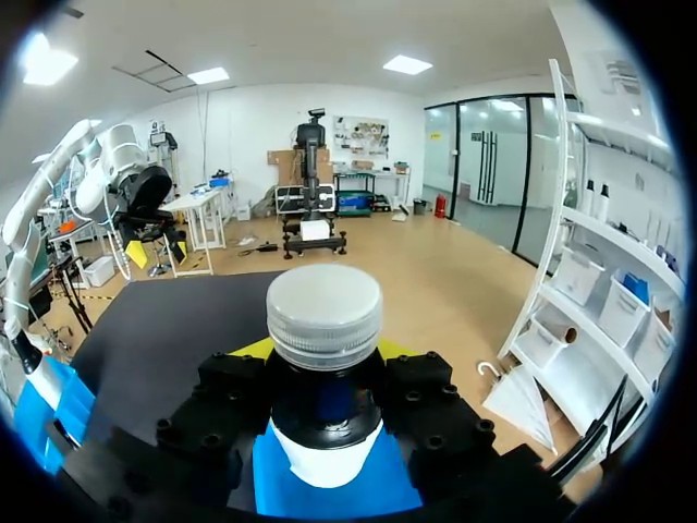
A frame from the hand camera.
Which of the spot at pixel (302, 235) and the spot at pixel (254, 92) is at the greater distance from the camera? the spot at pixel (254, 92)
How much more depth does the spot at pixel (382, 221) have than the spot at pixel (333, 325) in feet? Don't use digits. twelve feet
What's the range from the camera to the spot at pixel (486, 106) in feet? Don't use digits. eight feet
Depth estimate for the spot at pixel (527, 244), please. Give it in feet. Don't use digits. eight feet
